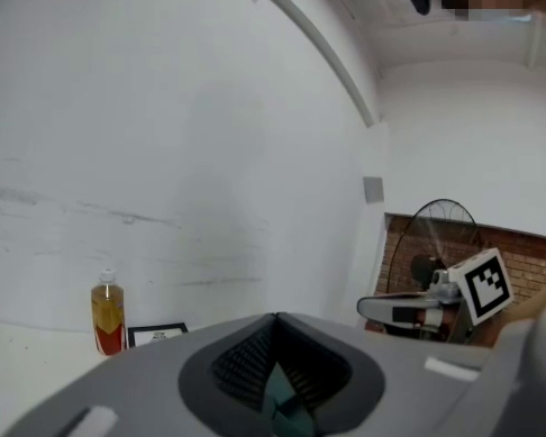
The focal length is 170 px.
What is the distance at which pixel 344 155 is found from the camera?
96.5 cm

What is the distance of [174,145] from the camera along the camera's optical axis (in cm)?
35.2

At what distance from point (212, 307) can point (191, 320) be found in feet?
0.241

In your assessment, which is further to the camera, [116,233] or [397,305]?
[116,233]

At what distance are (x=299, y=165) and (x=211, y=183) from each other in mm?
381

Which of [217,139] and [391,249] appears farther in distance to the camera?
[391,249]

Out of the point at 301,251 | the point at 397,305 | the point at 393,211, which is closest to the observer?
the point at 397,305

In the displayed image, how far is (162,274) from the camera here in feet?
1.140

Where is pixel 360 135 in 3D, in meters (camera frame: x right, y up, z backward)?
(0.656, 0.639, -1.157)

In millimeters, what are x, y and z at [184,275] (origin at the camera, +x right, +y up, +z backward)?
(-226, -144, -387)

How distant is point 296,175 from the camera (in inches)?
26.09

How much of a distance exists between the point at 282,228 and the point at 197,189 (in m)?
0.340

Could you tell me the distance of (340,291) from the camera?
1.113 metres

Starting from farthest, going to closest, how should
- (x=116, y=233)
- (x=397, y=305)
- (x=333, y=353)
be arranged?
(x=116, y=233), (x=397, y=305), (x=333, y=353)

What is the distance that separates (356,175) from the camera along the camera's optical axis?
3.685ft

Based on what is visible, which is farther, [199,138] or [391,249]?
[391,249]

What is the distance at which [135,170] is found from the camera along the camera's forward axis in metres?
0.297

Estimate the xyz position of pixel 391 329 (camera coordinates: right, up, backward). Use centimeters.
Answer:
(16.5, -14.9, -17.7)

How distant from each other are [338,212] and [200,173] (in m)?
0.791

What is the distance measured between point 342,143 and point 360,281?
39.44 inches

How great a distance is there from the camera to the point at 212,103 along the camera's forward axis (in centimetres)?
40.3

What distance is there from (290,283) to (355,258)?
796 mm

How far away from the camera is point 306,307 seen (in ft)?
2.631
